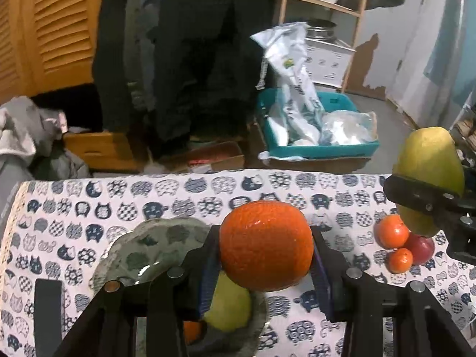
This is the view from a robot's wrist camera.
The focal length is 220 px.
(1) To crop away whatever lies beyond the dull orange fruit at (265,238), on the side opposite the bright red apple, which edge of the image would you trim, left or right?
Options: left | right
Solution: left
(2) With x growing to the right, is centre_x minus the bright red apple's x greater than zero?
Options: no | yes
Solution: no
